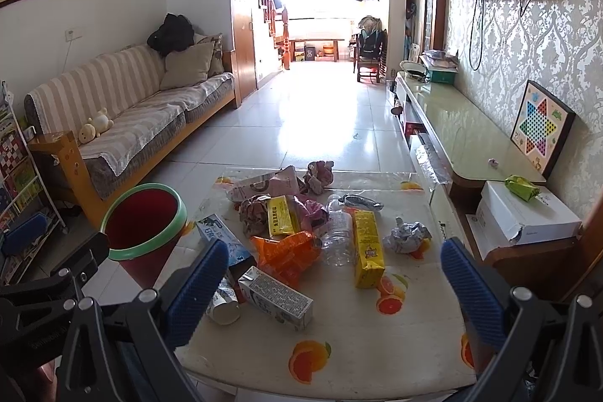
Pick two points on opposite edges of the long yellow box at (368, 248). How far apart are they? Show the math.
Real size ≈ 4.3 cm
Edge pixels: (355, 249), (382, 248)
Size in pixels = √((382 − 355)² + (249 − 248)²) = 27 px
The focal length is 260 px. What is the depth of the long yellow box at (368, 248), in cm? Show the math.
Distance = focal length × real size / size in pixels = 260 × 4.3 / 27 = 41.4 cm
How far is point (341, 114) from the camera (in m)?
2.252
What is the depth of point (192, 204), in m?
1.189
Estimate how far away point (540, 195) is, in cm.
63.7
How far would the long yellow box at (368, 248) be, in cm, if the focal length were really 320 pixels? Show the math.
Distance = focal length × real size / size in pixels = 320 × 4.3 / 27 = 51.0 cm
